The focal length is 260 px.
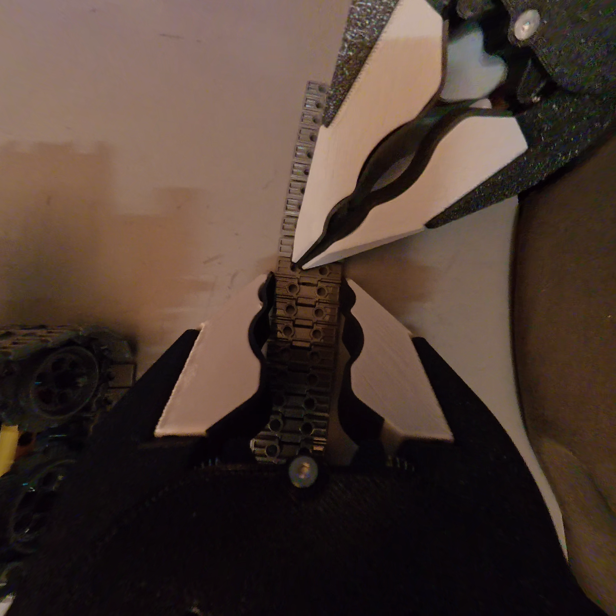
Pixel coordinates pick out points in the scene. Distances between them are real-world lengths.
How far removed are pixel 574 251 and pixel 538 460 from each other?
11.6 cm

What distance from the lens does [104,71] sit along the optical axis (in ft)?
0.55

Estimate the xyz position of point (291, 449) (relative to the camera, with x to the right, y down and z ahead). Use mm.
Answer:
(-8, 72, 132)

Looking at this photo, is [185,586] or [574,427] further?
[574,427]

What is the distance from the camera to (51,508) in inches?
4.18

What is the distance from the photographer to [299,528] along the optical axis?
0.04 meters

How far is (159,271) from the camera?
149 millimetres

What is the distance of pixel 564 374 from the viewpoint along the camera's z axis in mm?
133

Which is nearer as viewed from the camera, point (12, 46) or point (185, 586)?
point (185, 586)

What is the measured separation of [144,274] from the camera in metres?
0.15

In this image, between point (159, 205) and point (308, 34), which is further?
point (308, 34)

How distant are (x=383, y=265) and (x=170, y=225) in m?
0.13

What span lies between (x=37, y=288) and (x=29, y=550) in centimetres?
12.0

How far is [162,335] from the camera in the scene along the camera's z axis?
0.14 metres

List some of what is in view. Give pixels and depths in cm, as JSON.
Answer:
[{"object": "linked tread strip", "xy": [301, 336], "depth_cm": 14.2}, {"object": "pale tabletop", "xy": [133, 150], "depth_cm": 16.0}]

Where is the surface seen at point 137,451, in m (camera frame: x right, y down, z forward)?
(-0.039, 0.033, 0.059)

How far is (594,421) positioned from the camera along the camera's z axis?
4.83 inches

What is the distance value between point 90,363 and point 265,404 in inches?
4.18
